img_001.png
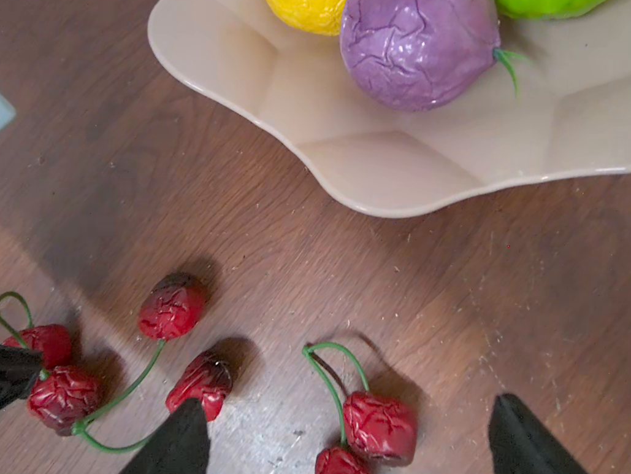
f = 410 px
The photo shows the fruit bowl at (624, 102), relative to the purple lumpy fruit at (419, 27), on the right.
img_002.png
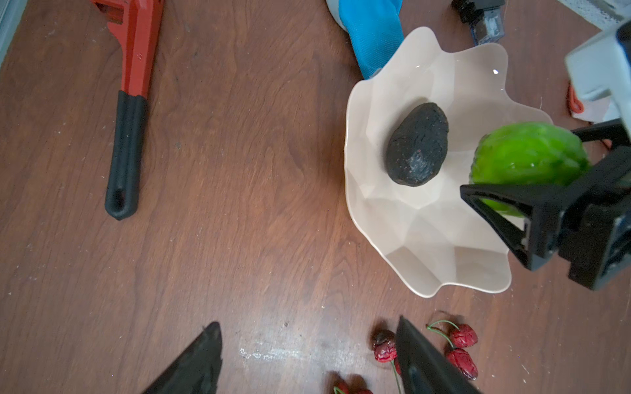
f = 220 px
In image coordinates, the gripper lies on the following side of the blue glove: left.
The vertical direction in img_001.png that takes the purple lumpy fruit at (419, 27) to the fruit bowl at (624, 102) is down.
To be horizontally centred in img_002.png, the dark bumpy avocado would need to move left.
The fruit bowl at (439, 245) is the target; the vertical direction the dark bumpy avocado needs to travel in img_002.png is down.
